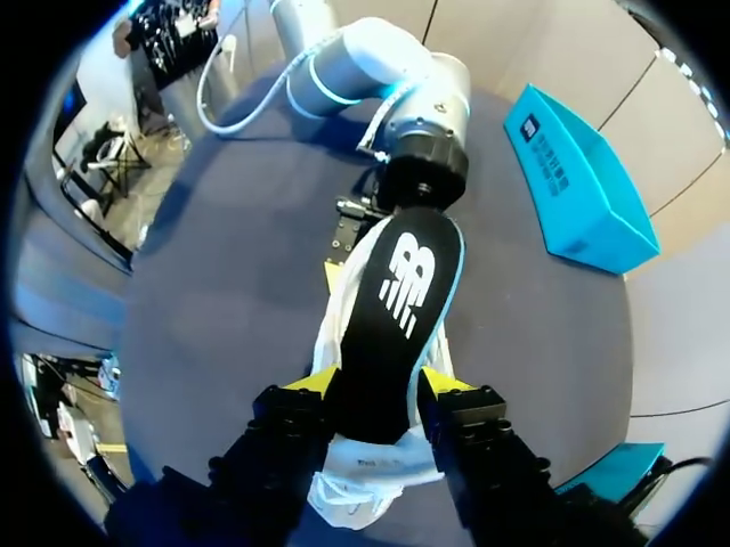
Checking: how far is pixel (x=383, y=279) from my camera right now?
Answer:
15.6 centimetres.
What's the z-distance of pixel (x=578, y=279) from the camera?
Answer:
32.2 centimetres.
What depth would a depth sensor at the camera report for pixel (x=292, y=296)?
Answer:
24.5 centimetres.
